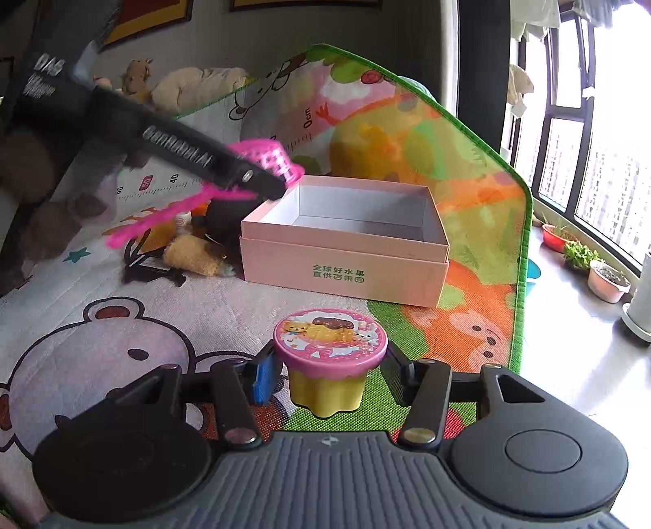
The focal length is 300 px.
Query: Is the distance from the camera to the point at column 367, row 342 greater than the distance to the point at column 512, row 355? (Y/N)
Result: N
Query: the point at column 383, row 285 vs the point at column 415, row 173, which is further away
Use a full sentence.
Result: Measured from the camera, the farther of the point at column 383, row 285 and the point at column 415, row 173 is the point at column 415, row 173.
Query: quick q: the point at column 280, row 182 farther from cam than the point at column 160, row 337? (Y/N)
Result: N
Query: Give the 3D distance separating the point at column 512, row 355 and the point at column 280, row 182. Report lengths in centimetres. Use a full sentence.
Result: A straight line from the point at column 512, row 355 to the point at column 280, row 182 would be 23.9 centimetres long.
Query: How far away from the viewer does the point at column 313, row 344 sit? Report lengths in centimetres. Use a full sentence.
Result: The distance from the camera to the point at column 313, row 344 is 12.2 centimetres.
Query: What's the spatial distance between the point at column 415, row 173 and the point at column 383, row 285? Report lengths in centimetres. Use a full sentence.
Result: The point at column 415, row 173 and the point at column 383, row 285 sit about 26.7 centimetres from each other.
